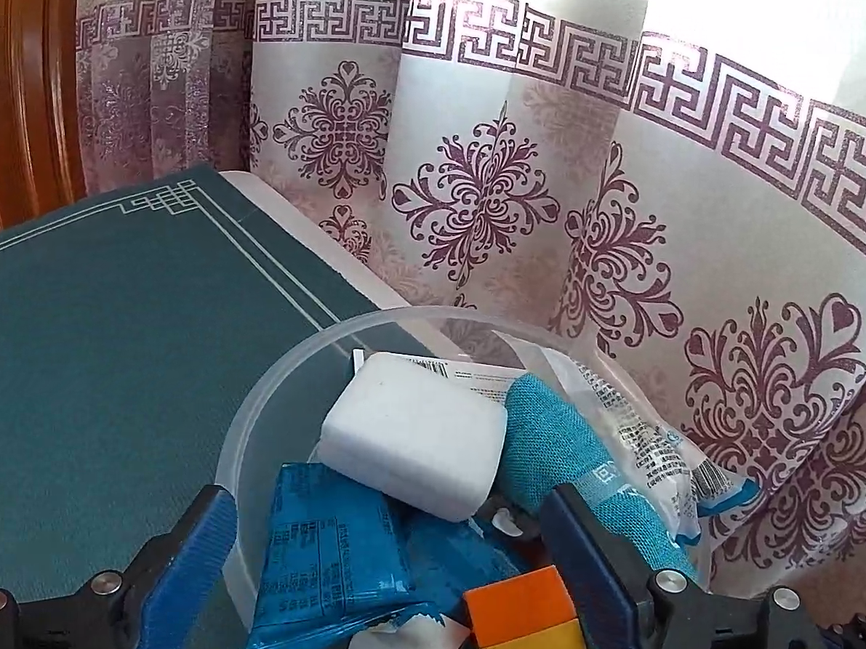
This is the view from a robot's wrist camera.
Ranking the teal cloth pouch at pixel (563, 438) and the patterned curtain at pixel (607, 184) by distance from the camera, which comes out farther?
I'd go with the patterned curtain.
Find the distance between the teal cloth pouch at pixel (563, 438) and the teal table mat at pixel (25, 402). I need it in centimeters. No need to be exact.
Around 28 centimeters, point to point.
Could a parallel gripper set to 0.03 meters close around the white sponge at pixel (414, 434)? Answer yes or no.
No.
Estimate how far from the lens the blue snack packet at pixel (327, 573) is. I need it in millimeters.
Roughly 118 millimeters.
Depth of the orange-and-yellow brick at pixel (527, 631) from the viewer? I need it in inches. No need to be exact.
4 inches from the camera.
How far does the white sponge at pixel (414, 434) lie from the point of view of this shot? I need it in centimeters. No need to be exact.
15 centimeters or so.
